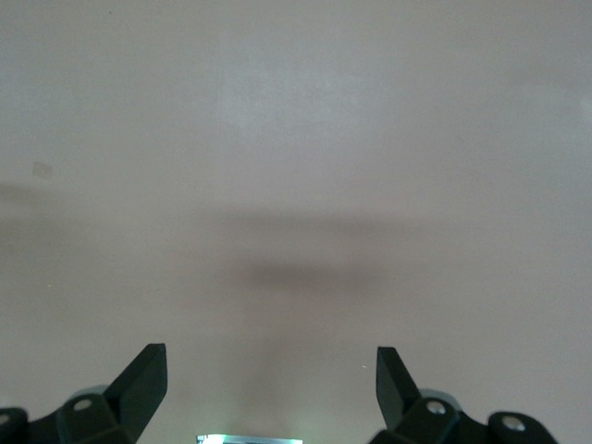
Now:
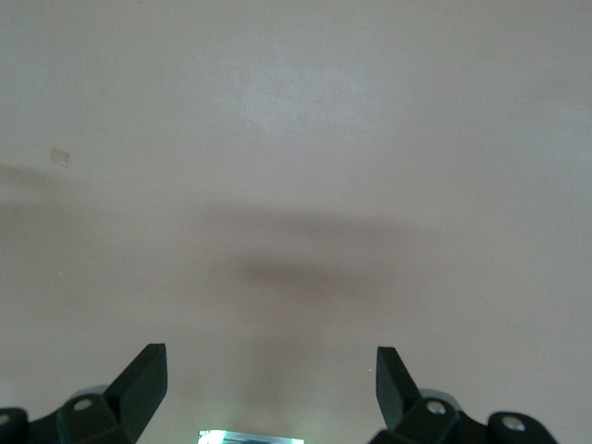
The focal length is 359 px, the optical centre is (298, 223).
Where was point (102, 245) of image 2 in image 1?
[89, 256]
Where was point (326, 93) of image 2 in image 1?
[302, 92]
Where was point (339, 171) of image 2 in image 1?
[320, 168]
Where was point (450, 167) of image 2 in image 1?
[432, 158]
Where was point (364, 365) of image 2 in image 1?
[359, 362]
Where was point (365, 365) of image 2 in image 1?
[359, 362]
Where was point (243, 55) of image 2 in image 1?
[216, 58]
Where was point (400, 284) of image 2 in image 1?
[389, 278]
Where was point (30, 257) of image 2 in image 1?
[20, 272]
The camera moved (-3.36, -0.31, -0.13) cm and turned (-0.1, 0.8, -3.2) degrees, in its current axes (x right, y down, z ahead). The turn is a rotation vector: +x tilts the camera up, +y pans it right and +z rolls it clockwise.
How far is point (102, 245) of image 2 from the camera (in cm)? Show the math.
In image 1: (89, 256)
Lens distortion: small
With the camera's turn undone = (89, 256) rotated by (0.1, -0.8, 3.2) degrees = (81, 244)
Parallax in x = 81 - 102 = -21 px
Pixels from centre = 81 - 298 = -217 px
Depth = (focal length · move right - pixels from centre · move ahead) / parallax = (359 · (-3.36) - (-217) · (-0.13)) / (-21) = (-1206.24 - 28.21) / (-21) = -1234.45 / (-21) = 58.8 cm
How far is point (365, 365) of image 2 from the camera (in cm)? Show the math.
In image 1: (359, 362)
Lens distortion: small
With the camera's turn undone = (359, 362) rotated by (0.1, -0.8, 3.2) degrees = (346, 364)
Parallax in x = 346 - 365 = -19 px
Pixels from centre = 346 - 298 = 48 px
Depth = (focal length · move right - pixels from centre · move ahead) / parallax = (359 · (-3.36) - 48 · (-0.13)) / (-19) = (-1206.24 - (-6.24)) / (-19) = -1200 / (-19) = 63.2 cm
